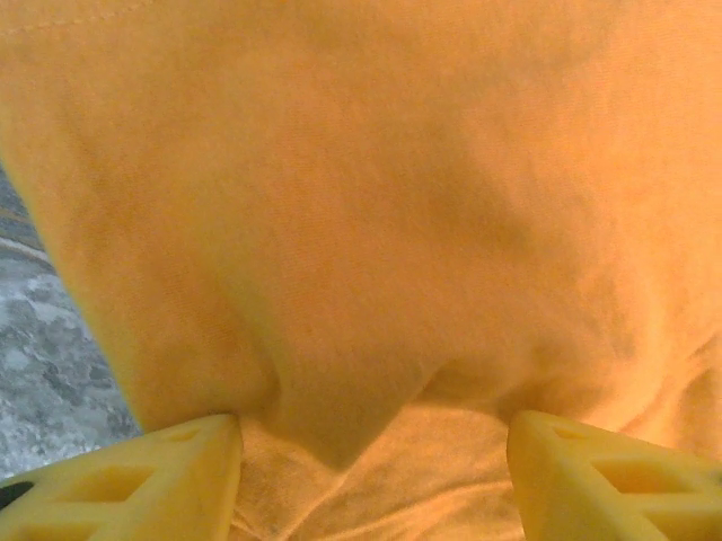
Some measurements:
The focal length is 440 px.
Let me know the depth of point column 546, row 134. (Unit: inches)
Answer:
3.7
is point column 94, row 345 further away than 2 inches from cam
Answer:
Yes.
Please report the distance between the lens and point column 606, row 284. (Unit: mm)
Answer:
100
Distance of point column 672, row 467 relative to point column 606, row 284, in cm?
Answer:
4.4
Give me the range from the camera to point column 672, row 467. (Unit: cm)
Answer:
6.6
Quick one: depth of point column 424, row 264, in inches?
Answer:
3.7
